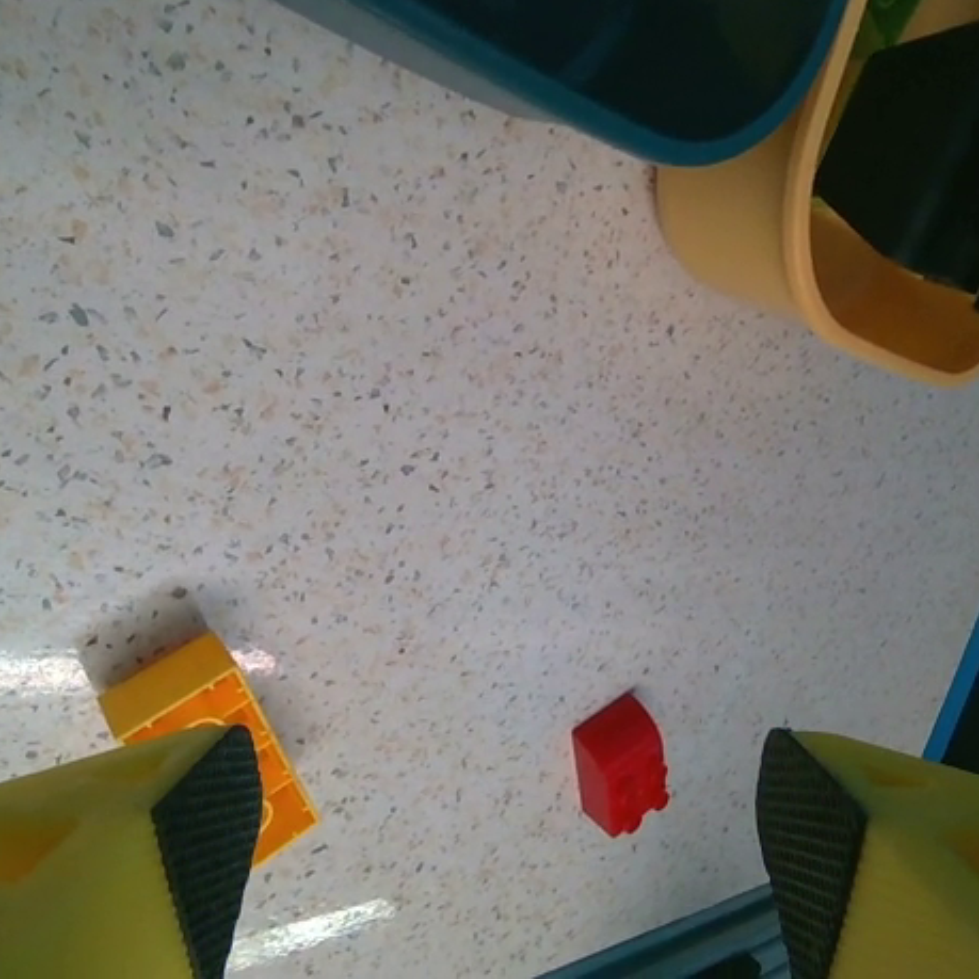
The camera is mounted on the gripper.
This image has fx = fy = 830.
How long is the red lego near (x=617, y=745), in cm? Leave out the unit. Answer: 5.1
